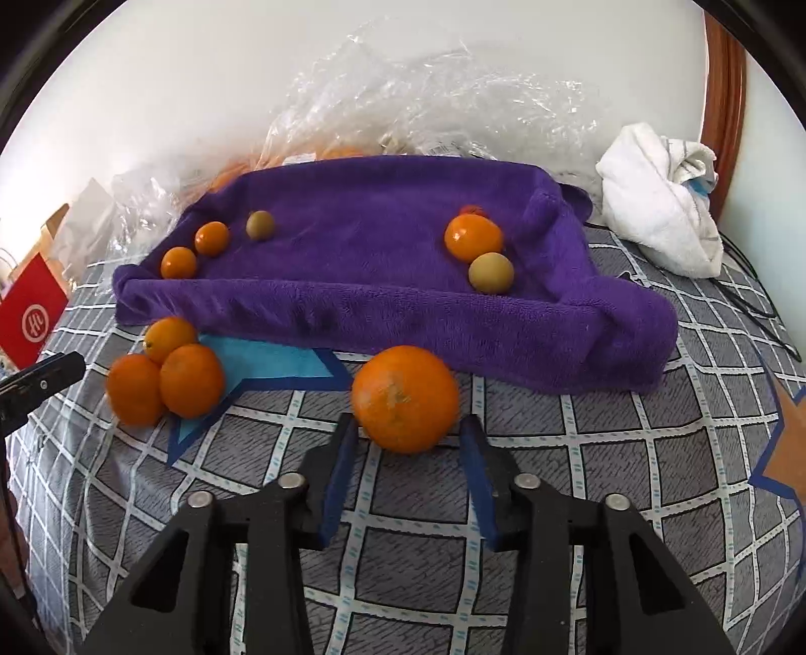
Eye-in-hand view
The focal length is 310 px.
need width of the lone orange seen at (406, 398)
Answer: approx. 3.9 centimetres
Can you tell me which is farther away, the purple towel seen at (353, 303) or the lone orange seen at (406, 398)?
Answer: the purple towel
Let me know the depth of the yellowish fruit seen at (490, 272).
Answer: approx. 16.3 centimetres
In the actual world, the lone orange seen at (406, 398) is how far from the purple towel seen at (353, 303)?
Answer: approx. 5.5 centimetres
